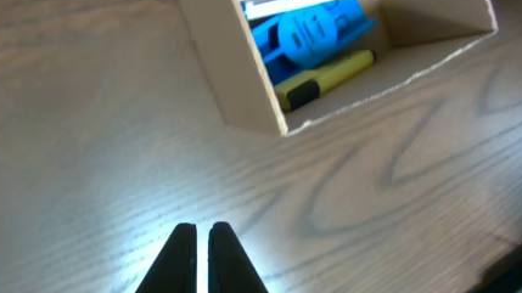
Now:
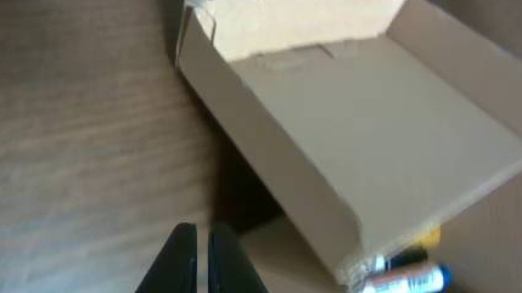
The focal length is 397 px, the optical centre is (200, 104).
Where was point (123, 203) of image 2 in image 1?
out of view
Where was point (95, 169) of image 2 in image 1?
out of view
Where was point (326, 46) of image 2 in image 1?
out of view
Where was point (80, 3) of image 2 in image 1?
out of view
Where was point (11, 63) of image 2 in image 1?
out of view
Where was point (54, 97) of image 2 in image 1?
out of view
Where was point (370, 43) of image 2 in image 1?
out of view
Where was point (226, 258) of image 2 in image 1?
on the gripper
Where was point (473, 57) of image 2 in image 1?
out of view
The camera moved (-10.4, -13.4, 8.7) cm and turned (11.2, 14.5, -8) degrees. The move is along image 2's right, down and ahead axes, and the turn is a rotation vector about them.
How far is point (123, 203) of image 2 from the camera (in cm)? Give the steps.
Same point in image 1: out of view, so can't triangulate
Depth ≈ 20.7 cm
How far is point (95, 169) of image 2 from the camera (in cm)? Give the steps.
Same point in image 1: out of view, so can't triangulate
Depth ≈ 20.1 cm
